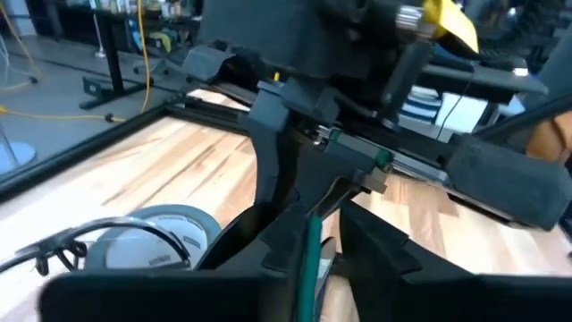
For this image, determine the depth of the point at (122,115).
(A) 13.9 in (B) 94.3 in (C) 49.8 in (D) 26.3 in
B
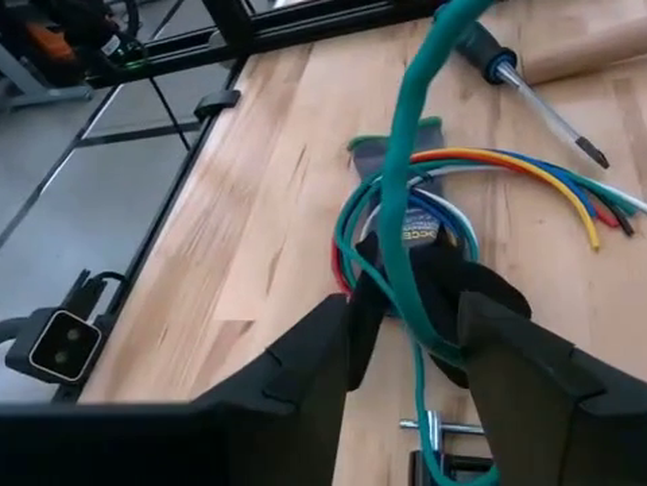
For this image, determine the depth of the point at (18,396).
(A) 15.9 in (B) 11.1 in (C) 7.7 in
A
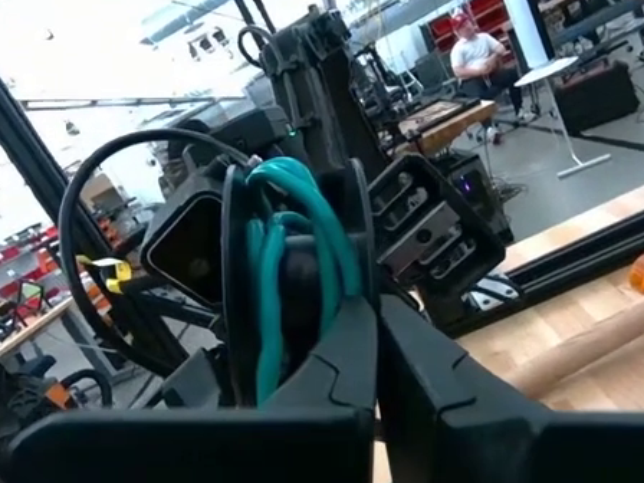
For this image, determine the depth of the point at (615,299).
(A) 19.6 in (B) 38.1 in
A
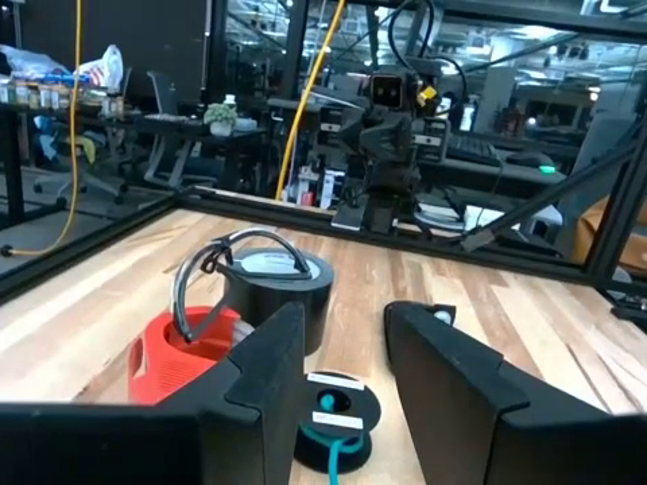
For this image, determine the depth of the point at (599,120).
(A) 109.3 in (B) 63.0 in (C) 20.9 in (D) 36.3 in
B
